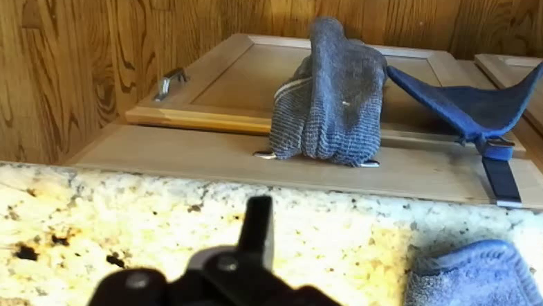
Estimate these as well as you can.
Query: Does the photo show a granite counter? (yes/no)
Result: yes
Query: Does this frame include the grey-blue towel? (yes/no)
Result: yes
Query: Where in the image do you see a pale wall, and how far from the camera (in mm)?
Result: not in this picture
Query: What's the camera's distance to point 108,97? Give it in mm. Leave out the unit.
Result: 1448
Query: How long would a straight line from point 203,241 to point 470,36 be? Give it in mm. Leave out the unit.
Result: 1012
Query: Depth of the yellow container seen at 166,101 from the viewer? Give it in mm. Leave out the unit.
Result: not in view
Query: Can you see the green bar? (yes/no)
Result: no
